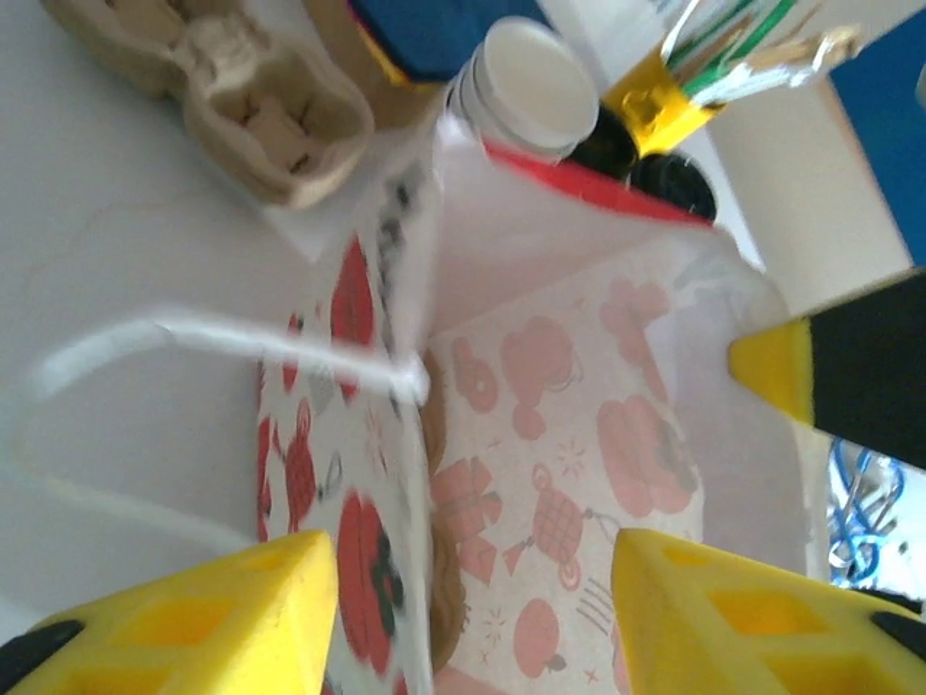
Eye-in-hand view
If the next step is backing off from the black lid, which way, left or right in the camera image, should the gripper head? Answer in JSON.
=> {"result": "left"}
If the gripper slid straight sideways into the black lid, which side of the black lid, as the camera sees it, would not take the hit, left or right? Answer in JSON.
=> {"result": "right"}
